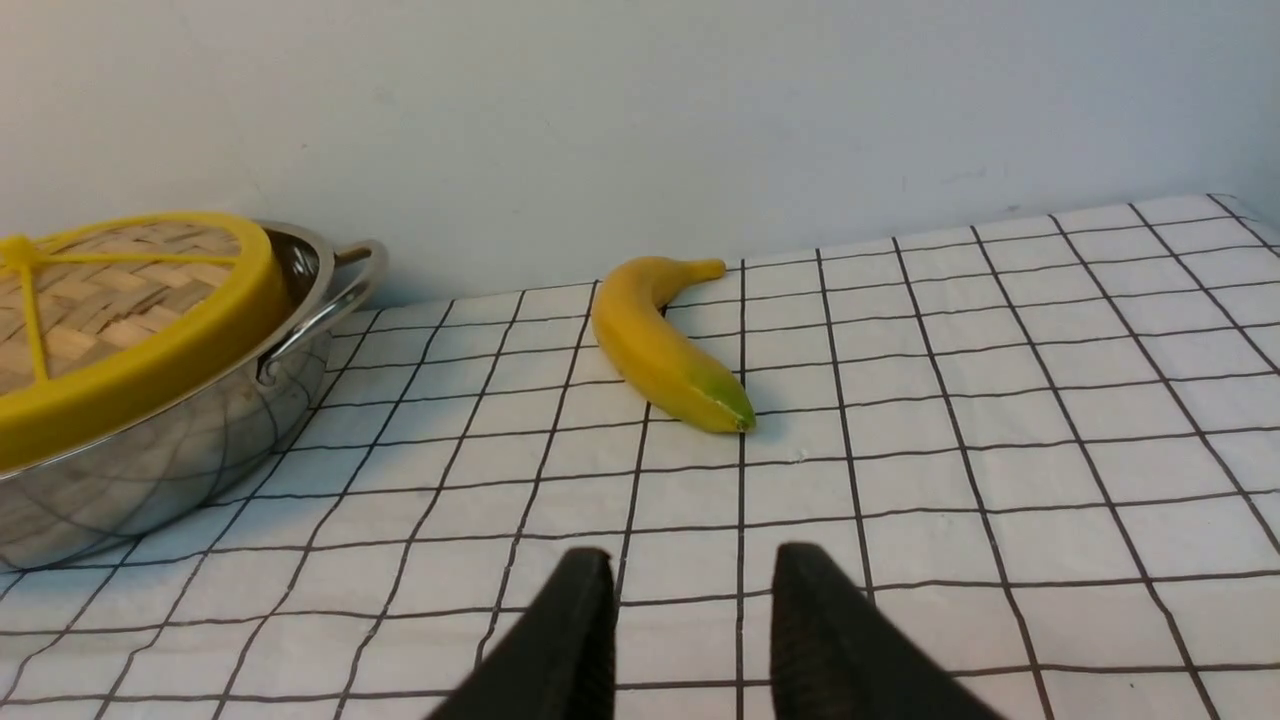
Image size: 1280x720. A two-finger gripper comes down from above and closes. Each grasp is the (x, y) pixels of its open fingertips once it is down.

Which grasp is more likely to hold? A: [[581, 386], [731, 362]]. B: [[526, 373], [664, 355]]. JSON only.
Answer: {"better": "A", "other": "finger_hits_object"}

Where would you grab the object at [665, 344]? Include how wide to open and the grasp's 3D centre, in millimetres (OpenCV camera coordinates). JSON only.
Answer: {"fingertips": [[558, 360], [713, 336]], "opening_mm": 84, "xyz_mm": [-13, -15, 484]}

